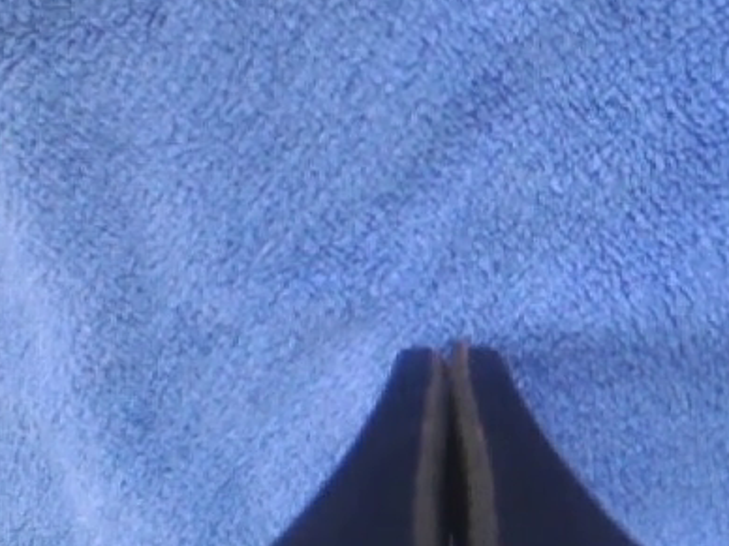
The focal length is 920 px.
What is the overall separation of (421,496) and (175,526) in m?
0.065

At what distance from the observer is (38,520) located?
0.144 metres

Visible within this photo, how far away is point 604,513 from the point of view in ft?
0.267

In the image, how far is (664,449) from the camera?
115mm

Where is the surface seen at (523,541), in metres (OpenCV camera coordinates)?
(0.013, 0.021, 0.076)

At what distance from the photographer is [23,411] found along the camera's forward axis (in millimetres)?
139

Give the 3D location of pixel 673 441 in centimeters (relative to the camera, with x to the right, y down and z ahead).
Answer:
(3.8, 2.1, 11.4)

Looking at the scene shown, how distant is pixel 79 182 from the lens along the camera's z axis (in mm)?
125

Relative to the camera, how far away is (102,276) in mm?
129

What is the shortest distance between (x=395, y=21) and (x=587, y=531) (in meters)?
0.062

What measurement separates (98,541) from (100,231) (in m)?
0.047

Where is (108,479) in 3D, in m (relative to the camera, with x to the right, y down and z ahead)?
(-0.036, 0.029, 0.139)

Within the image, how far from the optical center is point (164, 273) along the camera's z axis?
118mm

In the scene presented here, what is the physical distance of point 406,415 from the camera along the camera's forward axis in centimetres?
9.8

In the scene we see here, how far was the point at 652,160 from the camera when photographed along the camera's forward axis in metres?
0.104

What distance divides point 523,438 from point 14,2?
3.25 inches

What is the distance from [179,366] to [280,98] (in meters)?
0.037

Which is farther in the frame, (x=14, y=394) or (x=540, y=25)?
(x=14, y=394)

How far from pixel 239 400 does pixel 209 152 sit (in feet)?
0.105

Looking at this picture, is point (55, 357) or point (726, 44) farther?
point (55, 357)

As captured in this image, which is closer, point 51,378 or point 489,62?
point 489,62
